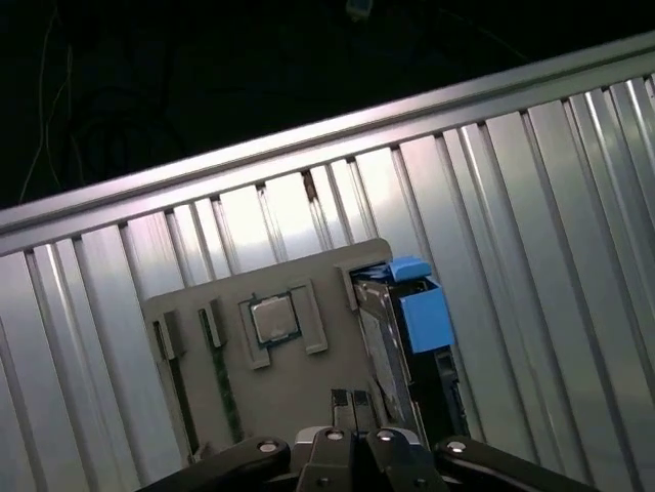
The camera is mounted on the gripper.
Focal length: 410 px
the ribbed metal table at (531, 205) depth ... 35.2 cm.
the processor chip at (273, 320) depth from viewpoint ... 32.2 cm.
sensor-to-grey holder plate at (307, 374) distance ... 33.0 cm.
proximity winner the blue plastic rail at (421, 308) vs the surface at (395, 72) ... The blue plastic rail at (421, 308).
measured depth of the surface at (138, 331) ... 33.5 cm.
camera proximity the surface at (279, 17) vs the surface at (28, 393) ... The surface at (28, 393).
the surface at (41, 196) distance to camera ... 114.3 cm.
